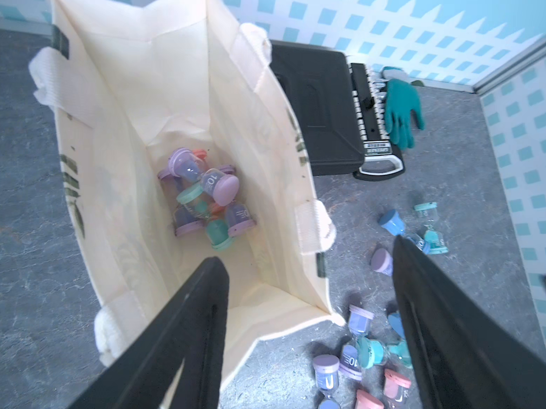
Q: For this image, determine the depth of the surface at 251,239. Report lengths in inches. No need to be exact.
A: 15 inches
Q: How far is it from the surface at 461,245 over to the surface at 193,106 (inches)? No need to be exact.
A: 24 inches
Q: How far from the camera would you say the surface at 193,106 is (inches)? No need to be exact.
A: 12 inches
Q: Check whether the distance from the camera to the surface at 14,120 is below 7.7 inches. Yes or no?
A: no
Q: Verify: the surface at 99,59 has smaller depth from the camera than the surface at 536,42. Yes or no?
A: yes
